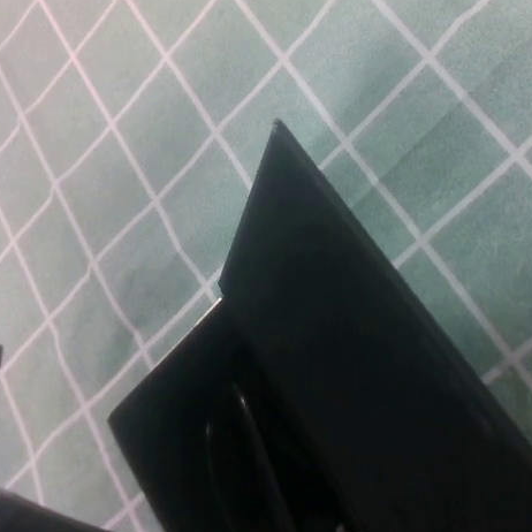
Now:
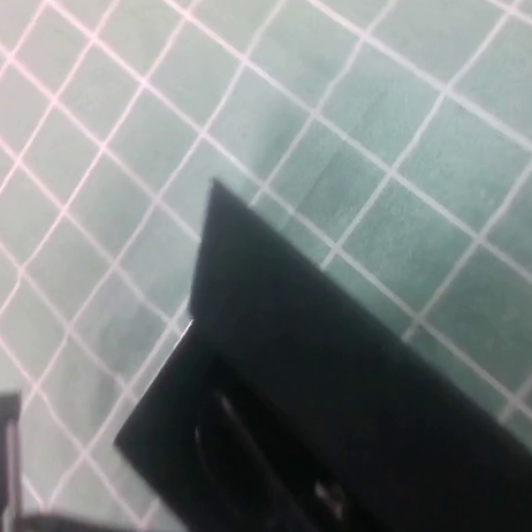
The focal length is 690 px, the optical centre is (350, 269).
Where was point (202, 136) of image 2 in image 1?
[281, 63]
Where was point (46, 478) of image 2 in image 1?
[42, 425]
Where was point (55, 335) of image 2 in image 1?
[79, 267]
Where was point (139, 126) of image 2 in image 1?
[212, 37]
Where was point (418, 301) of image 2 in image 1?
[517, 335]
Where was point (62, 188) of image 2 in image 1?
[114, 98]
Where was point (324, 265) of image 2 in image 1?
[400, 259]
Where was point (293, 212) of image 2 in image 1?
[375, 183]
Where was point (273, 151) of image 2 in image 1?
[366, 98]
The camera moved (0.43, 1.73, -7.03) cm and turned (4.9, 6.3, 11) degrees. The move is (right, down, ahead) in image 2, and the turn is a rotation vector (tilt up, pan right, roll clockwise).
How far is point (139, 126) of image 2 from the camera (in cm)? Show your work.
Match in image 1: (212, 37)
Lens distortion: small
Corrected for the turn = (212, 37) rotated by (-4.9, -6.3, -11) degrees = (99, 132)
Parallax in x = 99 - 139 = -40 px
Pixels from centre = 99 - 350 = -251 px
Depth = (focal length * move right - pixels from centre * move ahead) / parallax = (690 * 0.43 - (-251) * (-7.03)) / (-40) = (296.7 - 1764.53) / (-40) = -1467.83 / (-40) = 36.7 cm
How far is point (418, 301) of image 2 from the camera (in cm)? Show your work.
Match in image 1: (517, 335)
Lens distortion: small
Corrected for the turn = (517, 335) rotated by (-4.9, -6.3, -11) degrees = (455, 367)
Parallax in y = 367 - 301 = 66 px
Pixels from centre = 367 - 269 = 98 px
Depth = (focal length * move down - pixels from centre * move ahead) / parallax = (690 * 1.73 - 98 * (-7.03)) / 66 = (1193.7 - (-688.94)) / 66 = 1882.64 / 66 = 28.5 cm
